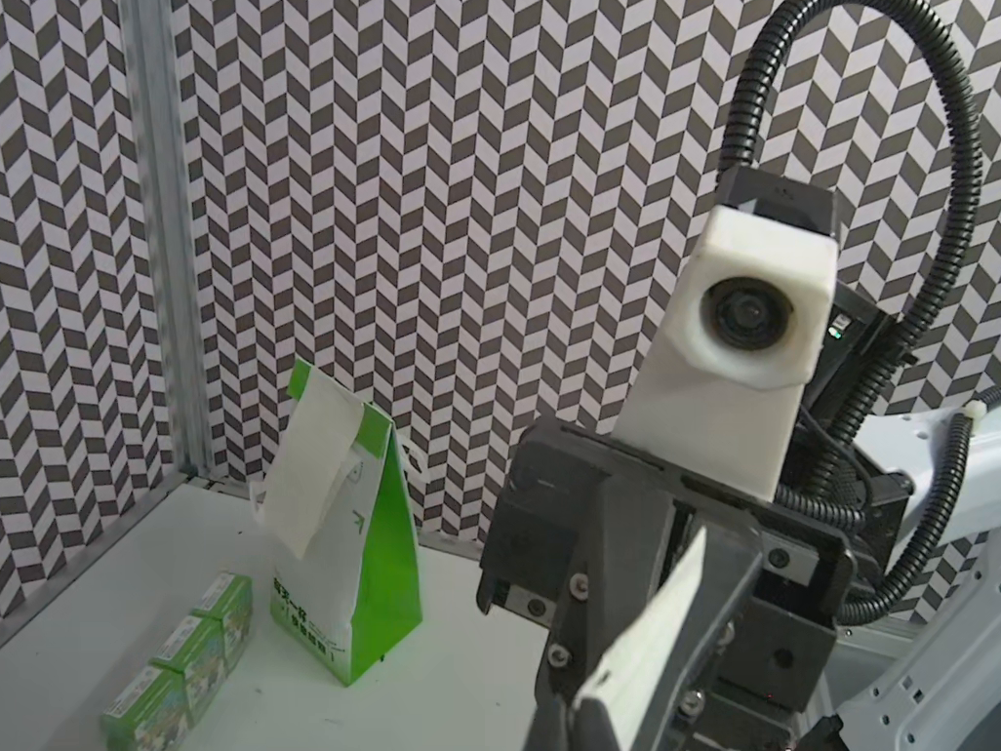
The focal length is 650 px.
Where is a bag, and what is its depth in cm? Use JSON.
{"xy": [339, 518], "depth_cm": 53.7}
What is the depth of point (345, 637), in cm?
57.0
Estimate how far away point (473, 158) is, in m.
0.642
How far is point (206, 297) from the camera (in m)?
0.737
